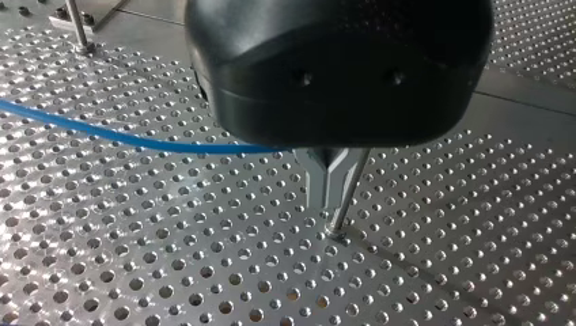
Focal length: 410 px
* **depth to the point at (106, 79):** 39.5 cm.
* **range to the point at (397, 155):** 37.4 cm.
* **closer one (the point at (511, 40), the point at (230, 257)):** The point at (230, 257).
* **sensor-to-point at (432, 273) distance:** 30.0 cm.
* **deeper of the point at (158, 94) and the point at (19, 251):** The point at (158, 94).
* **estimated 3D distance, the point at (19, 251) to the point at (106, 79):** 18.6 cm.
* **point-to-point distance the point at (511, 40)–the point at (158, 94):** 44.2 cm.
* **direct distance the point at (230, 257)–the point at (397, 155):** 17.9 cm.
